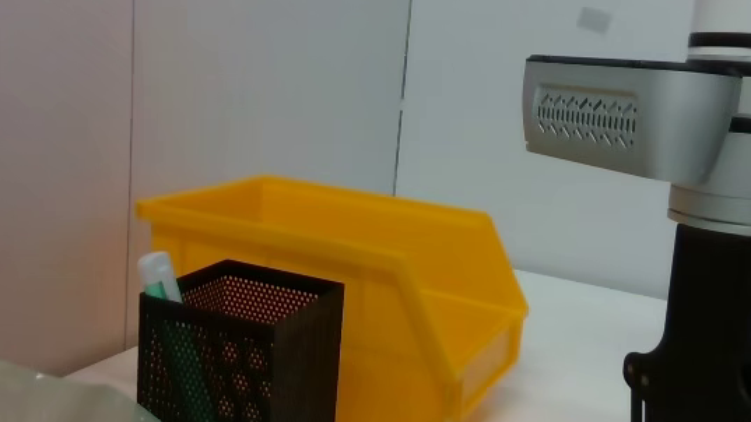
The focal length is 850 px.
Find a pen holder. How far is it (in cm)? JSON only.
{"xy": [237, 403], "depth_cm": 38.0}
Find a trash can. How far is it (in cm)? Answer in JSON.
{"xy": [357, 298], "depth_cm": 46.9}
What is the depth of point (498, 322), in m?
0.556
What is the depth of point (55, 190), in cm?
53.3
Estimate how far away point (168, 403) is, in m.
0.393
